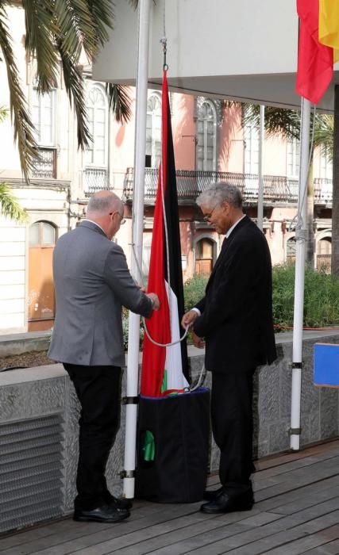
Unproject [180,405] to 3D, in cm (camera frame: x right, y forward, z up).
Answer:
(6, 607, -71)

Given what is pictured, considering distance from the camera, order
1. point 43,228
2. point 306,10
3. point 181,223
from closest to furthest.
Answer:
point 306,10
point 43,228
point 181,223

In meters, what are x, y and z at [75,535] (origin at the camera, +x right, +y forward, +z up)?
(-0.47, 5.49, -1.29)

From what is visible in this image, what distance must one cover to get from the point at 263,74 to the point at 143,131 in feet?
11.2

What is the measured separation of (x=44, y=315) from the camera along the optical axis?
3303cm

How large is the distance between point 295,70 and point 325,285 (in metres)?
1.83

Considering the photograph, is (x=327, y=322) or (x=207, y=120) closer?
(x=327, y=322)

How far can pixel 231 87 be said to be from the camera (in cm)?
1062

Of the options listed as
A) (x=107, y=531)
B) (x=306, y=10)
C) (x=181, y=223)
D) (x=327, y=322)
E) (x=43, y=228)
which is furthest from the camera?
(x=181, y=223)

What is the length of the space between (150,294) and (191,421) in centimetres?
75

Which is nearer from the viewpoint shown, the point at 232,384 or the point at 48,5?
the point at 232,384

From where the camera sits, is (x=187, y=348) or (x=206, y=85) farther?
(x=206, y=85)

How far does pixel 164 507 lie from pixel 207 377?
3.55ft

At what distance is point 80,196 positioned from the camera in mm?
34656

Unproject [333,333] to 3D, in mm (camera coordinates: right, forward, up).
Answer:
(1250, 8438, -428)

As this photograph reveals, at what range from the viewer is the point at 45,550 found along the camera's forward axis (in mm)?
5238

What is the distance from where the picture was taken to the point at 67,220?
112 feet

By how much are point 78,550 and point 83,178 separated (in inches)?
1189

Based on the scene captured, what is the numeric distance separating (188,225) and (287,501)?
33.7 metres

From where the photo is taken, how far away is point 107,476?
614 cm

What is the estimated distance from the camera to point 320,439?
8.14 meters

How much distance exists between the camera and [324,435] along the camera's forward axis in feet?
26.8

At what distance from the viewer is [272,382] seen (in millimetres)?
7551
